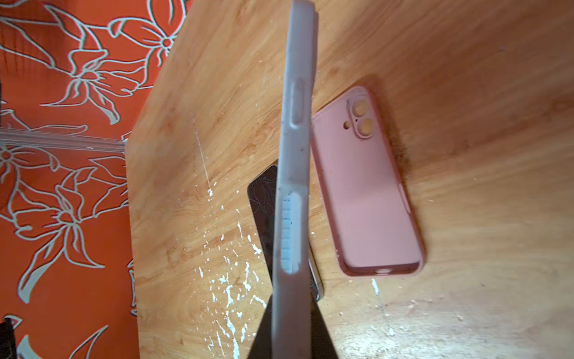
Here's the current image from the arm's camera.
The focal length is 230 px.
Which one is more in the foreground, the blue case at x=296, y=134 or pixel x=33, y=203?
The blue case at x=296, y=134
which is deeper pixel x=361, y=5 or pixel x=218, y=303
Pixel x=218, y=303
depth of pixel x=312, y=52
[cm]
8.4 centimetres
How much further away from here is pixel x=433, y=299 than pixel x=558, y=288, in cm?
4.2 centimetres
Compute the depth of pixel x=503, y=322 in camera coordinates. [cm]
14.0 centimetres
distance the blue case at x=296, y=134 and pixel x=218, y=303
[cm]
38.3 centimetres
Measure pixel x=503, y=322 to pixel x=433, y=299, straight line. [cm]
3.7 centimetres
